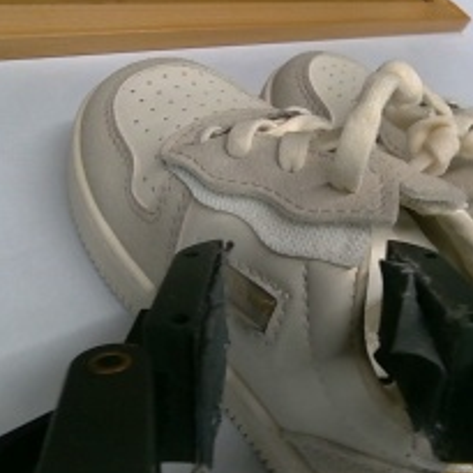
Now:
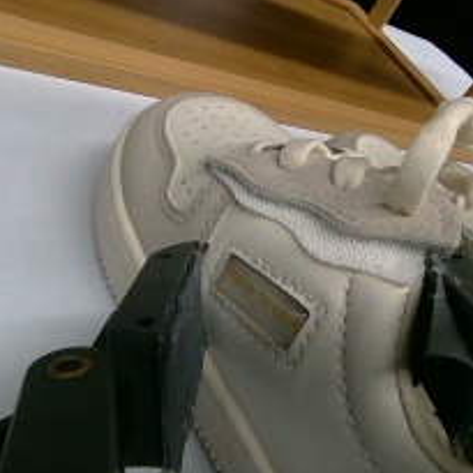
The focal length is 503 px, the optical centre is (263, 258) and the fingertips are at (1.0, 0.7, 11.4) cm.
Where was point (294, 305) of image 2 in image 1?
[262, 294]
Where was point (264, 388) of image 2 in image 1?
[254, 364]
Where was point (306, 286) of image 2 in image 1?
[270, 276]
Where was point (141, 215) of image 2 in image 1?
[113, 214]
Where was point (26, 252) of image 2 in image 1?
[20, 262]
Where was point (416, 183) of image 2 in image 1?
[352, 168]
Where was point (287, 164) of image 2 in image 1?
[235, 152]
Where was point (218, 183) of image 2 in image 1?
[176, 179]
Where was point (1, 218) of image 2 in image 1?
out of view
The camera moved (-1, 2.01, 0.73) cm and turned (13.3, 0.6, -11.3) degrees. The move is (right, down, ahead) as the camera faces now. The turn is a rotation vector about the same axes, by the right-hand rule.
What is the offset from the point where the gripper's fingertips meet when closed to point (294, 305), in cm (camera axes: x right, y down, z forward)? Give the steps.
Same point in image 1: (262, 294)
Lens distortion: small
Without the rotation = (262, 294) rotated by (-13.3, -0.6, 11.3) degrees = (237, 413)
Parallax in y = 413 - 305 = 108 px
Pixels from centre = 413 - 258 = 155 px
Depth = (focal length · move down - pixels from centre · move ahead) / parallax = (503 · 2.01 - 155 · 0.73) / 108 = (1011.03 - 113.15) / 108 = 897.88 / 108 = 8.3 cm
Right of the camera = (x - centre x) · depth / focal length = (294 - 263) · 8.3 / 503 = 0.5 cm
Down from the camera = (y - centre y) · depth / focal length = (305 - 258) · 8.3 / 503 = 0.8 cm
Offset = (right, down, depth) - fingertips = (0.5, 0.8, 8.3) - (1.0, 0.7, 11.4) = (-0.5, 0.1, -3.1) cm
Is that point where the fingertips would close? maybe
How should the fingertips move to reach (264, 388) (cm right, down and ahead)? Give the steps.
Same point in image 1: (254, 364)
Lens distortion: small
Without the rotation = (254, 364) rotated by (-13.3, -0.6, 11.3) degrees = (213, 489)
Parallax in y = 489 - 388 = 101 px
Pixels from centre = 489 - 258 = 231 px
Depth = (focal length · move down - pixels from centre · move ahead) / parallax = (503 · 2.01 - 231 · 0.73) / 101 = (1011.03 - 168.63) / 101 = 842.4 / 101 = 8.3 cm
Right of the camera = (x - centre x) · depth / focal length = (264 - 263) · 8.3 / 503 = 0.0 cm
Down from the camera = (y - centre y) · depth / focal length = (388 - 258) · 8.3 / 503 = 2.1 cm
Offset = (right, down, depth) - fingertips = (0.0, 2.1, 8.3) - (1.0, 0.7, 11.4) = (-1.0, 1.4, -3.1) cm
Is that point where the fingertips would close? maybe
